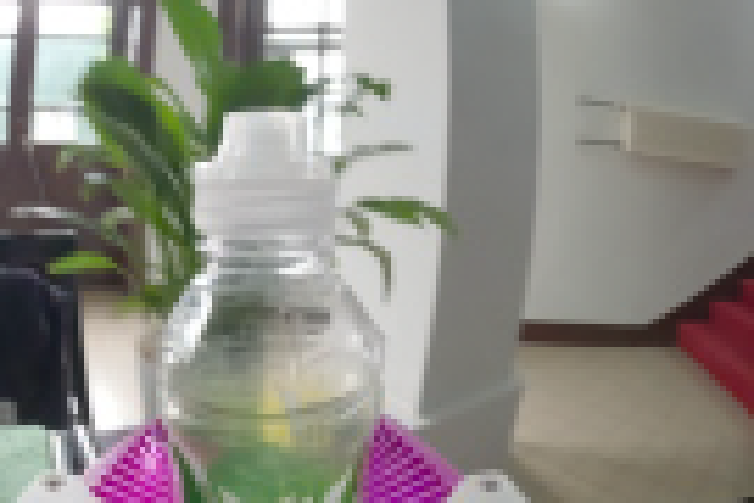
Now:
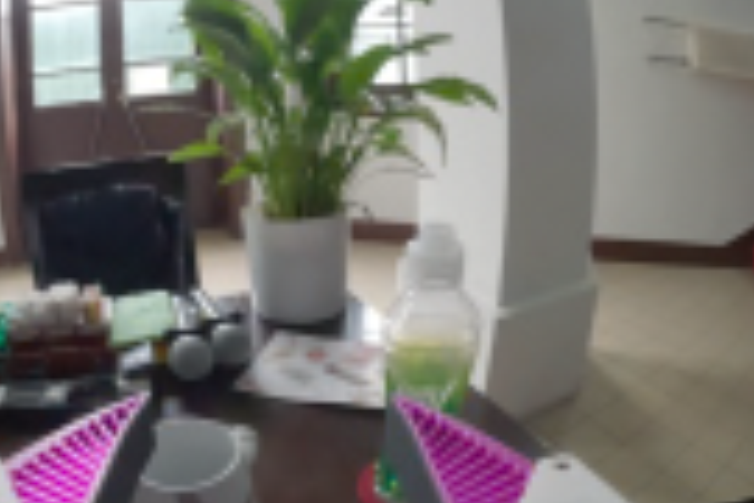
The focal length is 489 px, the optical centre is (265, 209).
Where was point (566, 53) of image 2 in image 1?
[512, 144]
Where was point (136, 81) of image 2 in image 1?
[42, 125]
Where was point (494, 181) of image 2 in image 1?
[422, 283]
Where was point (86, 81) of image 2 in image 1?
out of view
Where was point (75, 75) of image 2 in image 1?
out of view
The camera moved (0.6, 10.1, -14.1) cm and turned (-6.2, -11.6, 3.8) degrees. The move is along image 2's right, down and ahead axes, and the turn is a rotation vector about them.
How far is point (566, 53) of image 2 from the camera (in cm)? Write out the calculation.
Same point in image 1: (512, 144)
Lens distortion: too large to triangulate
Estimated depth: about 111.9 cm
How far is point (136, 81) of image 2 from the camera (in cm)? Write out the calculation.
Same point in image 1: (42, 125)
Lens distortion: too large to triangulate
Estimated depth: about 365.5 cm
